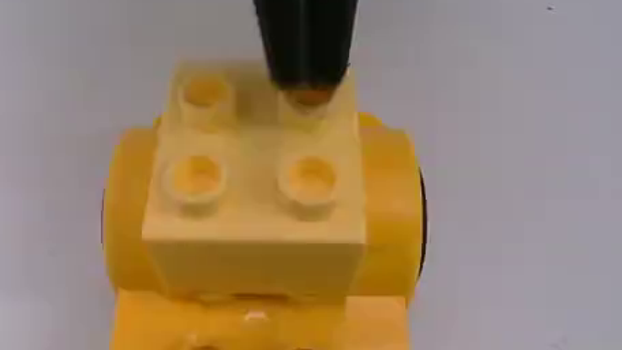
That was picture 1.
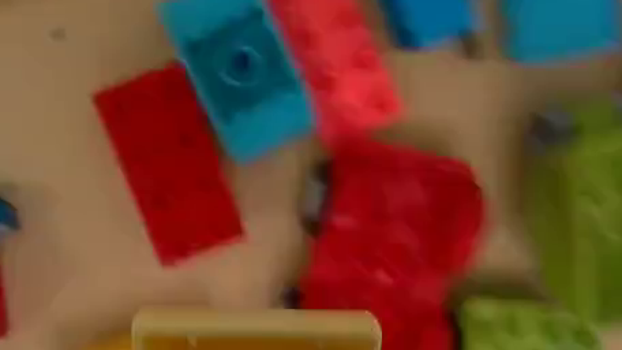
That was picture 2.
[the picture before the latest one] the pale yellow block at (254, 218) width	33 millimetres
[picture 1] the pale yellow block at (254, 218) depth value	80 millimetres
